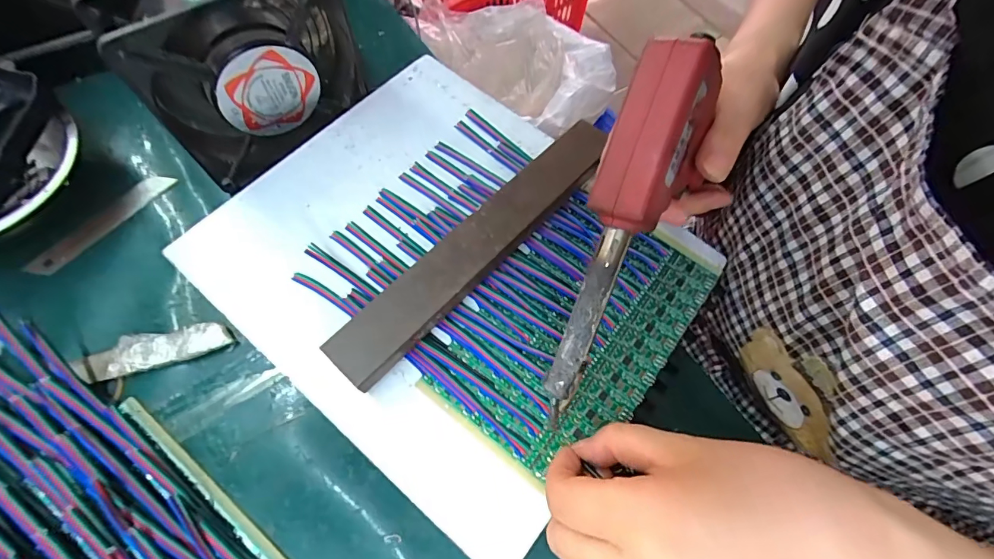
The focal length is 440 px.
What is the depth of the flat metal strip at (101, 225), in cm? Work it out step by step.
Edge pixels: (33, 273), (166, 177)
Real size ~ 10.9 cm
Size in the image = sqrt((166 - 33)**2 + (273 - 177)**2) = 164 px
Distance = focal length * real size / size in the image = 440 * 10.9 / 164 = 29.2 cm
